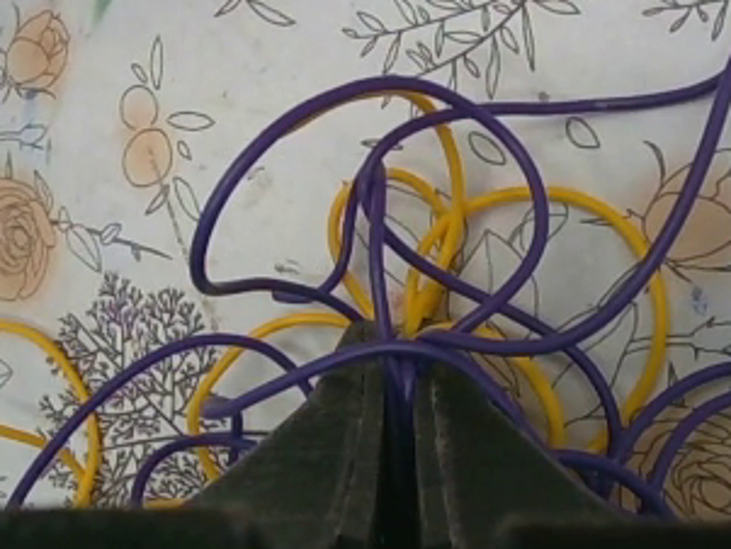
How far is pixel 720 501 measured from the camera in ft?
0.43

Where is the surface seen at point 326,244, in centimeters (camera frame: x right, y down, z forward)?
(-0.6, -0.5, 16.4)

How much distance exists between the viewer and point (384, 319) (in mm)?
143

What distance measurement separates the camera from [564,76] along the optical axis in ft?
0.46

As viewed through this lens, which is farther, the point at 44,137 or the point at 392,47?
the point at 44,137

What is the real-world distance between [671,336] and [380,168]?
0.05 metres

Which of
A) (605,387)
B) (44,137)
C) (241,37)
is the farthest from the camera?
(44,137)

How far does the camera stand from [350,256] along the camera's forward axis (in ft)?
0.53

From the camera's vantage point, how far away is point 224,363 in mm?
176

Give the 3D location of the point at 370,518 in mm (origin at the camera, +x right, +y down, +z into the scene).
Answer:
(0, 20, 79)

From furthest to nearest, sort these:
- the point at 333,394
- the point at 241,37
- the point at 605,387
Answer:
the point at 241,37, the point at 605,387, the point at 333,394

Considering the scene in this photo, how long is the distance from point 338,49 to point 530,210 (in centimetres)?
4.5

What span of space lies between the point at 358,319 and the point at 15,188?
8.9 centimetres

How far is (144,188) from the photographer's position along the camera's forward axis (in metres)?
0.18

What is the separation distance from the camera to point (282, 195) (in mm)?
169

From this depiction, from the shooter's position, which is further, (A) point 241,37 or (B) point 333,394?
(A) point 241,37

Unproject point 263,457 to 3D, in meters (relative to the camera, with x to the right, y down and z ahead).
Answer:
(-0.010, 0.018, 0.094)

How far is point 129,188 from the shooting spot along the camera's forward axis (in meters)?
0.19

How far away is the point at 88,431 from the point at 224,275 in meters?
0.05

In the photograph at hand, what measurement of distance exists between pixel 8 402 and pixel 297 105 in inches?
3.74

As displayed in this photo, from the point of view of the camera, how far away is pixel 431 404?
0.11 meters

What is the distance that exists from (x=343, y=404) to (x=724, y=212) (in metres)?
0.06
